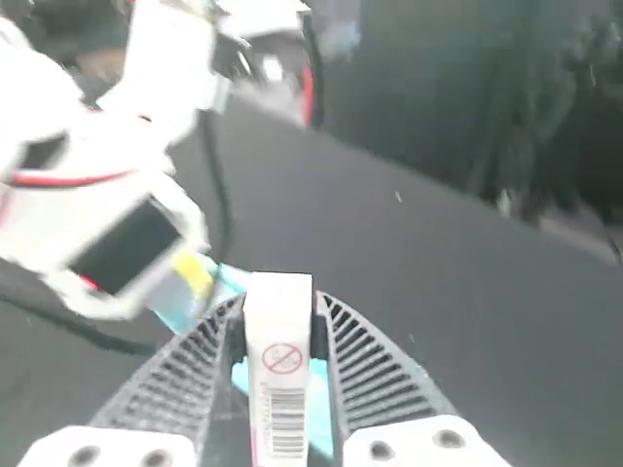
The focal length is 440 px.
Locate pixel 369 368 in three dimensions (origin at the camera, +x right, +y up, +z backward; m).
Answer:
(0.014, -0.030, -0.096)

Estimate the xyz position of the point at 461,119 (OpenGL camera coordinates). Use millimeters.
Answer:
(234, 163, -666)

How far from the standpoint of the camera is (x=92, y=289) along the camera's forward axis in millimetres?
136

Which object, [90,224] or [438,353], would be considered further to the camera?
[438,353]

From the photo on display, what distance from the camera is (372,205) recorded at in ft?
1.60

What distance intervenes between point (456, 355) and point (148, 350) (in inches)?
9.85

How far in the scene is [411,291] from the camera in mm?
404

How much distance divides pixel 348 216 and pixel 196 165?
0.658 ft

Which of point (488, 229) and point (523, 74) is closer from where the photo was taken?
point (488, 229)

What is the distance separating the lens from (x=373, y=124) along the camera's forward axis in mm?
721

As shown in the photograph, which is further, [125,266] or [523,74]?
[523,74]

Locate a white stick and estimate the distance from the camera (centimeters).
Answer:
[279, 370], 12.7 centimeters

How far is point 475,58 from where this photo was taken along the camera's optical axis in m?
0.61

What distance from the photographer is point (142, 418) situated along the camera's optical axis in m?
0.08

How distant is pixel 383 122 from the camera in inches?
28.01

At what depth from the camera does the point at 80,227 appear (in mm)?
126

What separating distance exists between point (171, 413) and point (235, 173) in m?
0.46
